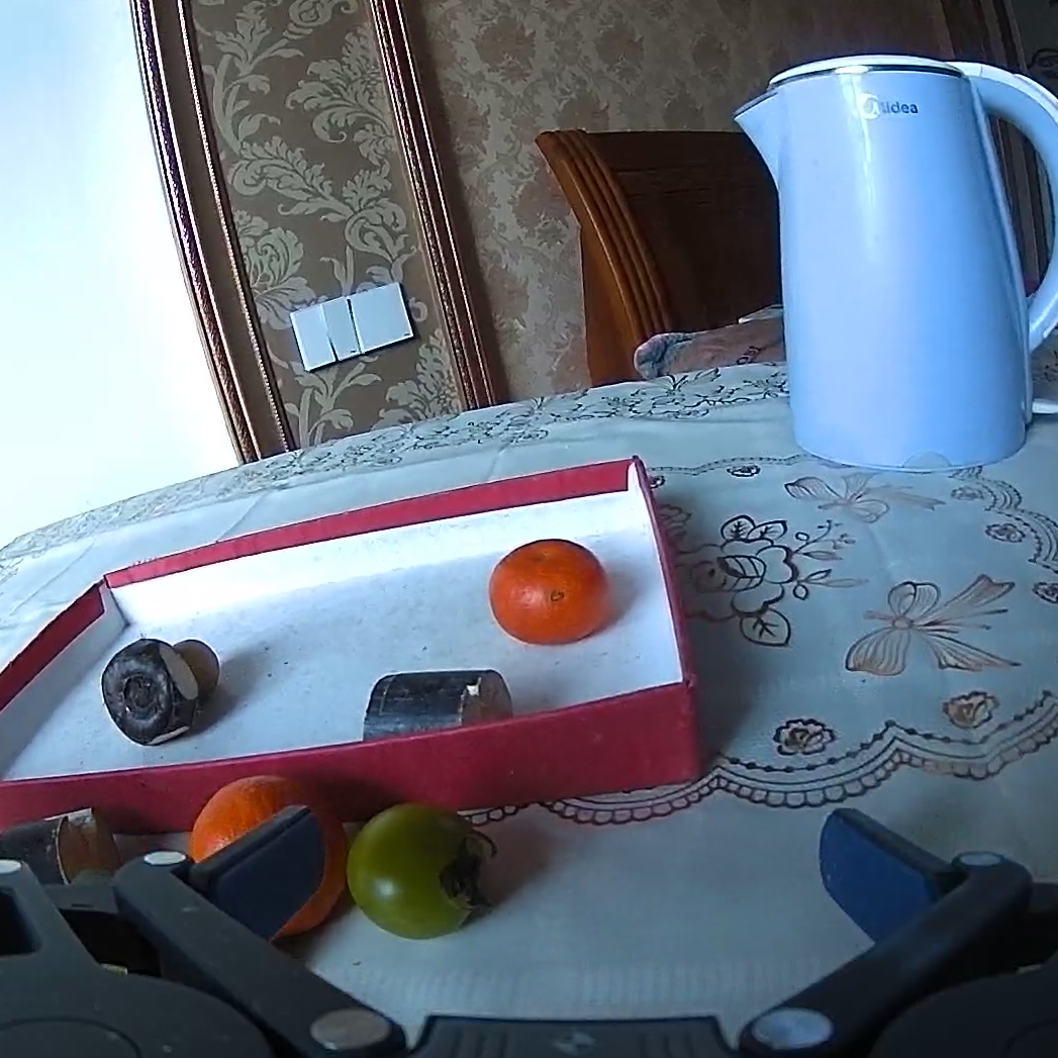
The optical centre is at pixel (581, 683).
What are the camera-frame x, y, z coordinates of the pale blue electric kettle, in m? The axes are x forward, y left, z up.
(0.347, -0.181, 0.163)

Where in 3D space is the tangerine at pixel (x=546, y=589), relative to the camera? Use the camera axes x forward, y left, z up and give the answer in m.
(0.270, 0.009, 0.014)

